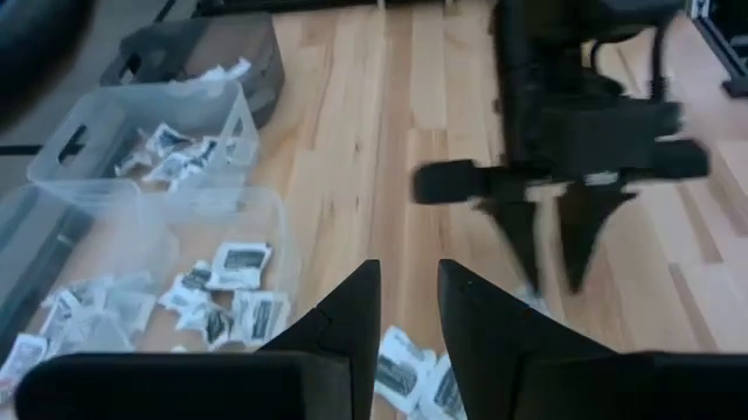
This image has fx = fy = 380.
In the robot's wrist image, does the tool tip move up or down to aim at the white printed paper packet at (406, 362)? -> down
Still short of the white printed paper packet at (406, 362) after the jaws advance 300 millimeters straight ahead? True or false? -> false
